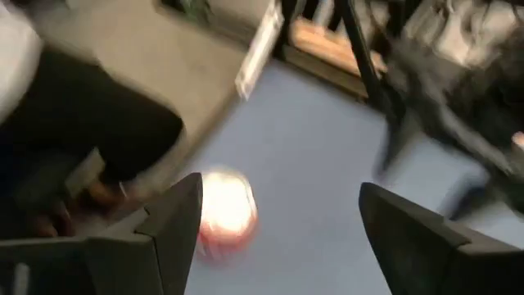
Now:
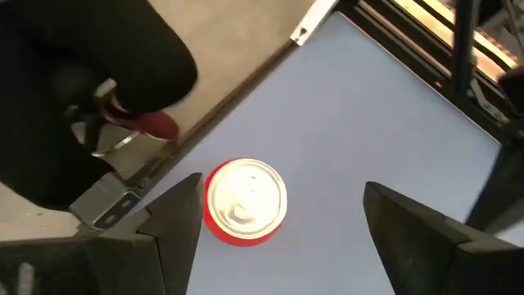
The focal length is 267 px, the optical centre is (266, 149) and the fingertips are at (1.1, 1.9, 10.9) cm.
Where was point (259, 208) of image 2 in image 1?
[234, 215]
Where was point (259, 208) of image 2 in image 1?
[234, 215]
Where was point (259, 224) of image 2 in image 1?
[238, 226]
